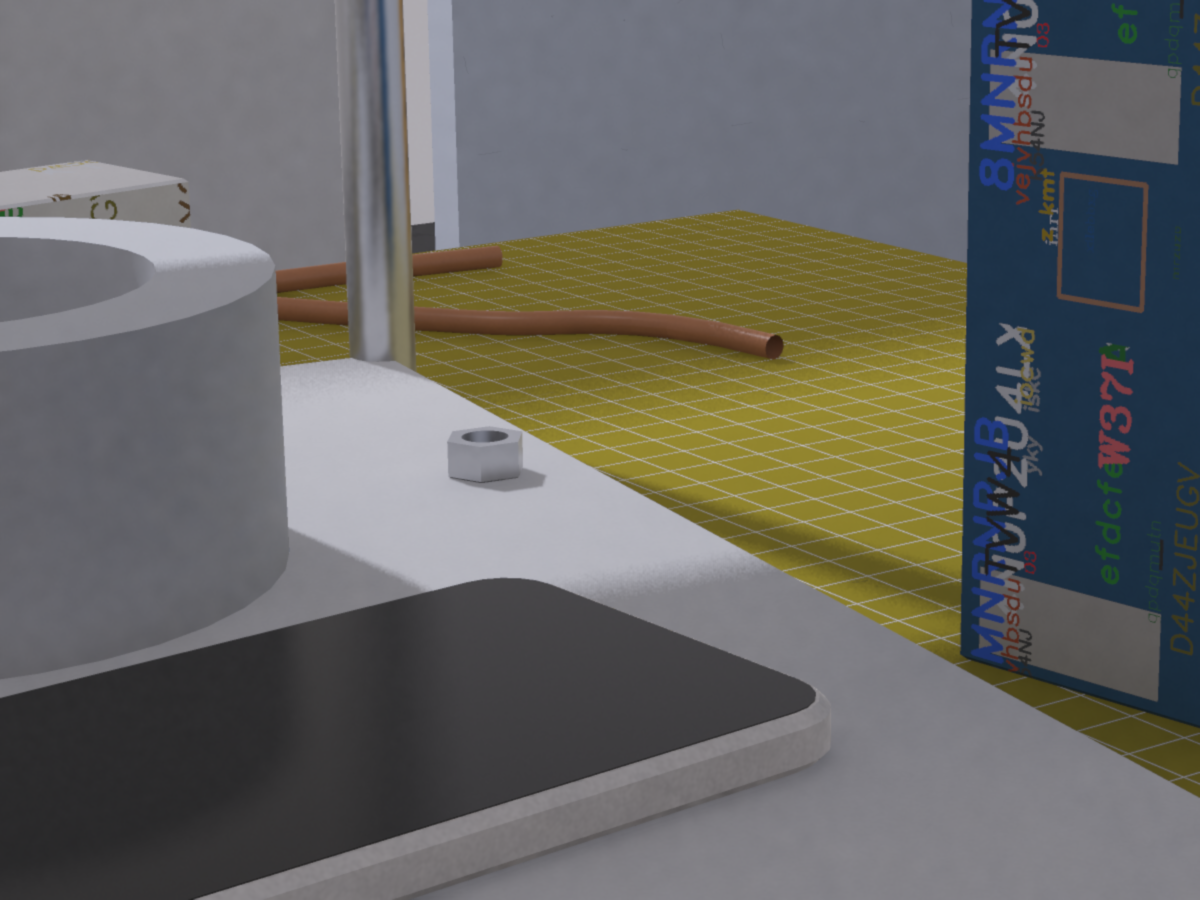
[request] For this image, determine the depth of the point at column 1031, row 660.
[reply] 42.6 cm.
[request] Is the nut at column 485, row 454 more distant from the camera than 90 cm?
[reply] No.
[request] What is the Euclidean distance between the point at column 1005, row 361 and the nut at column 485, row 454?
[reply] 10.9 cm.
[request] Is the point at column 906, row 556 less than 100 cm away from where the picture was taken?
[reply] Yes.
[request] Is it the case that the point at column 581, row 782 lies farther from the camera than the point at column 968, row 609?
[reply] No.
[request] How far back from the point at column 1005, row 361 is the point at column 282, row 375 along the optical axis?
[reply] 15.5 cm.
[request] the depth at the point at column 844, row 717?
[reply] 37.3 cm.
